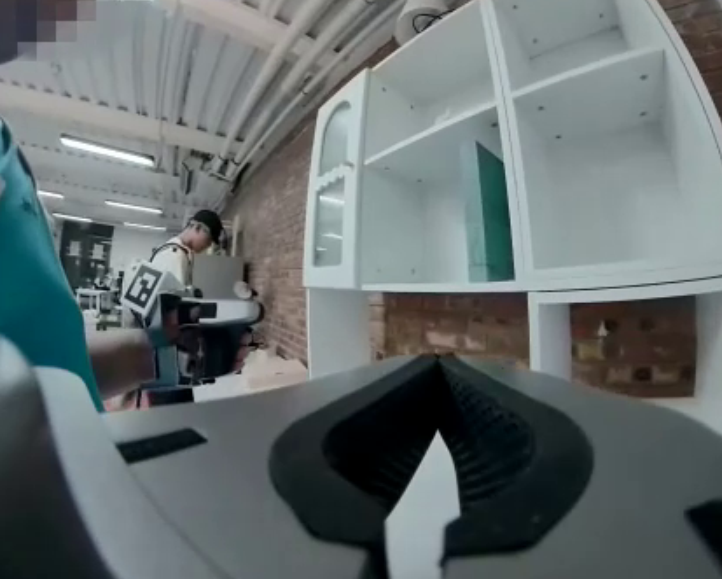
The spot at (560, 18) has a depth from the camera of 0.29 m.
Looking at the spot at (203, 154) and the spot at (250, 97), the camera sits closer to the spot at (250, 97).
The spot at (367, 125) lies at roughly 0.65 m from the camera.
The camera is separated from the spot at (305, 291) by 1.68 m.
The camera is separated from the spot at (464, 411) by 0.09 m.
The range from the camera to the spot at (257, 139) is 2.23 m.
The estimated distance from the spot at (203, 154) to the spot at (367, 125) is 3.78 m.
